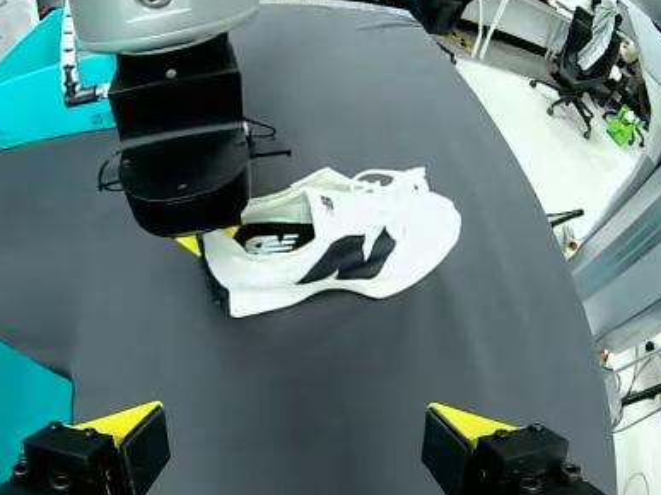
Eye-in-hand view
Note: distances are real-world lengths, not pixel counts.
distance from pixel 390,308 to pixel 298,197 is roughly 15.4 cm
The real-world distance between pixel 380,272 and pixel 50,333 is approximately 37.0 cm.
The camera depth at pixel 595,215 is 177.0 cm.
In this image, the depth of pixel 453,23 is roughly 206.1 cm.
The distance between the lens and pixel 390,308 is 38.6 cm.
The camera sees pixel 354,367 at a depth of 34.4 cm.
Seen from the camera, pixel 298,197 lies at a depth of 35.2 cm.
The range from the camera to pixel 50,333 is 30.1 cm.
